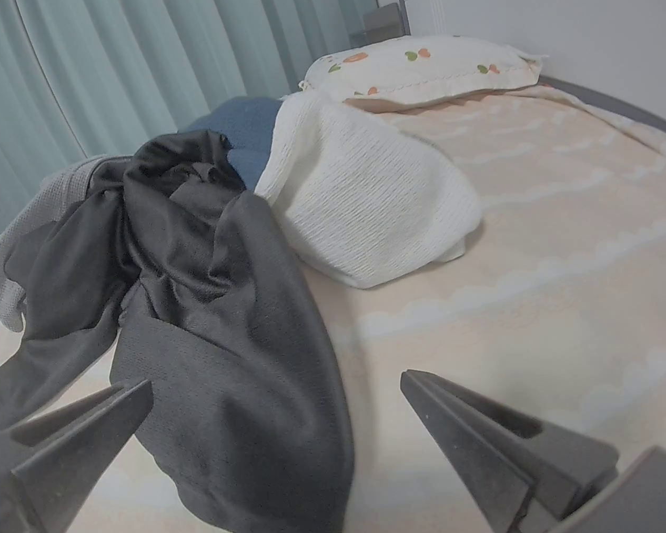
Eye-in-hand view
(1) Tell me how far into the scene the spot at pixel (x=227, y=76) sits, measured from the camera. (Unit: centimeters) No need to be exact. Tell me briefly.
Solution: Maybe 101 centimetres.
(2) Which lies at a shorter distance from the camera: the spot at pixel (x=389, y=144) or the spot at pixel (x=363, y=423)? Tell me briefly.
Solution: Should be the spot at pixel (x=363, y=423).
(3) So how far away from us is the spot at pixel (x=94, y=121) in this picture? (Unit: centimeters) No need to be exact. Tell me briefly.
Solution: 94 centimetres.
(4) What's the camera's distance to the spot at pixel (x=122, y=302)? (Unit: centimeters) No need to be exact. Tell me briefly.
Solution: About 17 centimetres from the camera.
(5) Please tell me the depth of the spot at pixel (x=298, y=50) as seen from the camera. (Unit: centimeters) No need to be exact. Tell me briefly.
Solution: Around 104 centimetres.
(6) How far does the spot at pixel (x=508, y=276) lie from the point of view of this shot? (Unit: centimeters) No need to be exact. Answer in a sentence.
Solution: The depth is 15 centimetres.
